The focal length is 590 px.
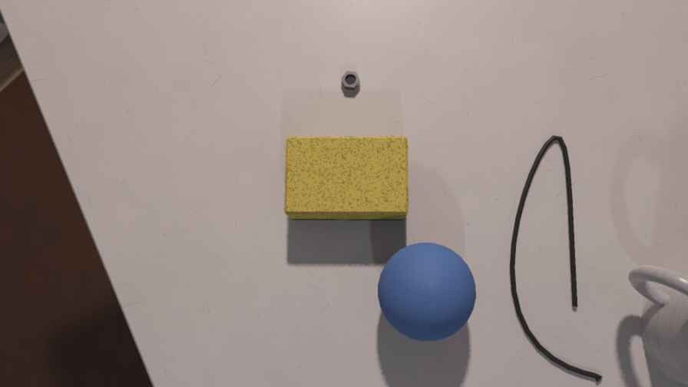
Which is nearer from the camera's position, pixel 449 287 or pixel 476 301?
pixel 449 287

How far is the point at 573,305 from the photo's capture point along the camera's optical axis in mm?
425

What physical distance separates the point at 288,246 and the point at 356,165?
8.4 cm

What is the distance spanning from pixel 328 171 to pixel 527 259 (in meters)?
0.16

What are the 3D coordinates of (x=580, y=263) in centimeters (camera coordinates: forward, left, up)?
(43.3, -17.4, -5.2)

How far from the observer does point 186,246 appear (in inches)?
17.64

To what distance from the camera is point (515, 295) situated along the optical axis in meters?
0.43

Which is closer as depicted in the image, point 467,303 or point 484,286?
point 467,303

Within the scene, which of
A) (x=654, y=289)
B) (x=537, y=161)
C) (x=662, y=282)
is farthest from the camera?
(x=537, y=161)

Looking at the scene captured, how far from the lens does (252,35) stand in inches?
18.65

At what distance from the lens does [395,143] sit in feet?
1.37

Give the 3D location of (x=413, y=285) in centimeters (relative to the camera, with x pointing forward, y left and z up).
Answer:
(37.2, -4.4, -5.8)

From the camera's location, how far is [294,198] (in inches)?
16.33

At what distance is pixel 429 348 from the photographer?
1.404 feet

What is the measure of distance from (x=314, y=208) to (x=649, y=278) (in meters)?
0.22

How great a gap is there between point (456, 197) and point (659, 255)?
154 millimetres

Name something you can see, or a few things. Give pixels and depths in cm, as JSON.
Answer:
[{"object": "sponge", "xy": [346, 178], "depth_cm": 41.5}, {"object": "ball", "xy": [426, 292], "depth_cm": 36.9}, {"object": "nut", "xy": [352, 75], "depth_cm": 46.0}]

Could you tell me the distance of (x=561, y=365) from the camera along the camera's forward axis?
419mm
